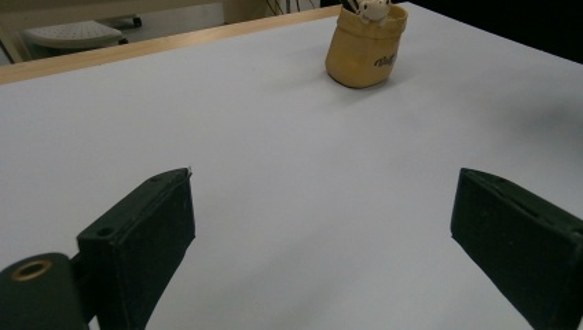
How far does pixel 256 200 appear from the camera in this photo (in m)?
0.222

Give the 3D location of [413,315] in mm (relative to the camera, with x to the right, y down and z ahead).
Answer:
(70, 87, 169)

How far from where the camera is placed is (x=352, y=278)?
7.22 inches

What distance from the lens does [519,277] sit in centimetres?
7.0

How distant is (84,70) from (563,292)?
0.420m

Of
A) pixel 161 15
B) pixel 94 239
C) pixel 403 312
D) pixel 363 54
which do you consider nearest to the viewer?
pixel 94 239

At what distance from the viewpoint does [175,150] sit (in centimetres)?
25.4

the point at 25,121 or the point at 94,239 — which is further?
the point at 25,121

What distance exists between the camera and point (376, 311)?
17.0cm

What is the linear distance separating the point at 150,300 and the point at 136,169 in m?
0.185

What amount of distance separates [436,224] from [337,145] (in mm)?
106

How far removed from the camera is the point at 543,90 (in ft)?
1.275

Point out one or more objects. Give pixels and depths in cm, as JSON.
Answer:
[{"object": "cup", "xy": [366, 44], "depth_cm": 31.6}]

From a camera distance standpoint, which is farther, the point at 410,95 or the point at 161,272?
the point at 410,95

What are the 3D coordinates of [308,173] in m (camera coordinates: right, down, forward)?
(0.015, 0.008, 0.245)

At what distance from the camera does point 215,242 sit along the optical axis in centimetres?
19.4

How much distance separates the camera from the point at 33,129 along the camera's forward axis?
25.9 cm

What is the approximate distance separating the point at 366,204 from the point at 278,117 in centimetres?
12.7
